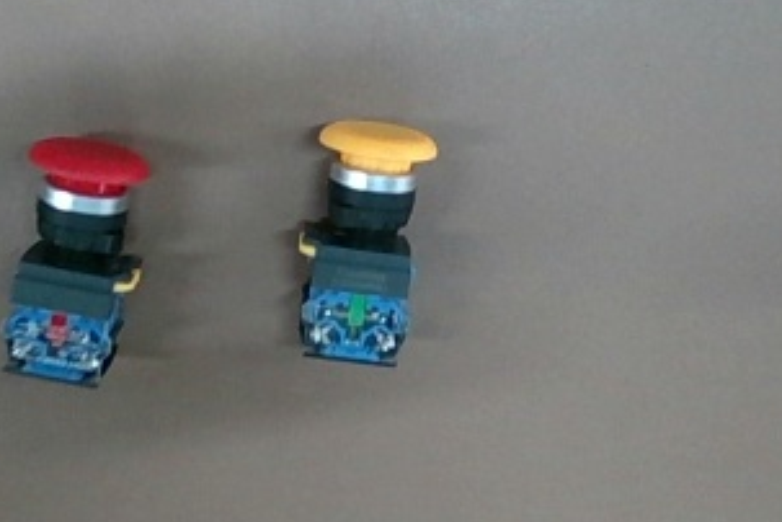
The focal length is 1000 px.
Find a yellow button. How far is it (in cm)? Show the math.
Position in the image: (375, 148)
Endpoints: (329, 148), (437, 148)
Size in pixels = 437 − 329 = 108 px
Actual size ≈ 3.6 cm
Distance = focal length × actual size / size in pixels = 1000 × 3.6 / 108 = 33.3 cm
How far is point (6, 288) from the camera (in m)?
0.357
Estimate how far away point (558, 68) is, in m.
0.350
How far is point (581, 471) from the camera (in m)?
0.386
